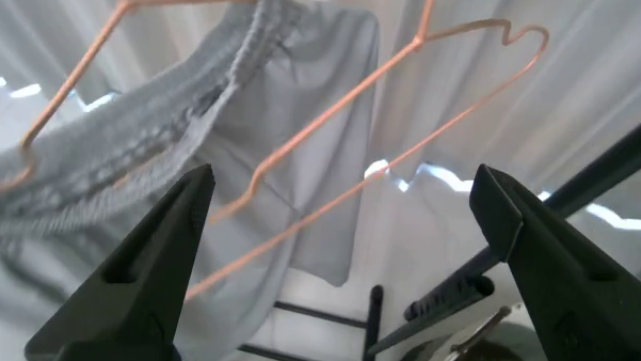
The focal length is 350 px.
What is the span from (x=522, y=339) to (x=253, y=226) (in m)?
0.771

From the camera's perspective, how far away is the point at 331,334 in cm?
104.9

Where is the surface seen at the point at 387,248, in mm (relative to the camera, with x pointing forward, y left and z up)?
(1202, -234, -235)

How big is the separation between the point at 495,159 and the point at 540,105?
28.0 cm

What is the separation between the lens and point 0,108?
4.649 ft

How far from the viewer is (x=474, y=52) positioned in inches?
34.14

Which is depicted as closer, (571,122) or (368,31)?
(368,31)

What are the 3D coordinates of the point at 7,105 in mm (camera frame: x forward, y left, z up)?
(1428, 1322, 318)

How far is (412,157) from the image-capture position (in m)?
1.239

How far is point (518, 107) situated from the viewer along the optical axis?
0.985 metres

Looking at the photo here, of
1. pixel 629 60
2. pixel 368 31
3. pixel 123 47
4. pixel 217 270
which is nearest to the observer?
pixel 368 31

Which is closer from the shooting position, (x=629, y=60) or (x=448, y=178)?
(x=629, y=60)

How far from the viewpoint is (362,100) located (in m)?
0.379

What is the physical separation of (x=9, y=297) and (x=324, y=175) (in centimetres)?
32.8

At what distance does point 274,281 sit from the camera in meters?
0.624

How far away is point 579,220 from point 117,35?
5.883ft

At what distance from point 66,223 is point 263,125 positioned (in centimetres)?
18.1

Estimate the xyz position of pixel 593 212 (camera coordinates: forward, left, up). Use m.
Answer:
(1.306, -1.042, -0.120)

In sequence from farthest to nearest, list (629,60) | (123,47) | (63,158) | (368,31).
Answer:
(123,47), (629,60), (368,31), (63,158)

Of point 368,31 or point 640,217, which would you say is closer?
point 368,31

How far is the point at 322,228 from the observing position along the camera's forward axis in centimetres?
62.1

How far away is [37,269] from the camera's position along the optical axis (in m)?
0.247

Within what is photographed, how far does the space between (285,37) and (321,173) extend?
20.2 centimetres
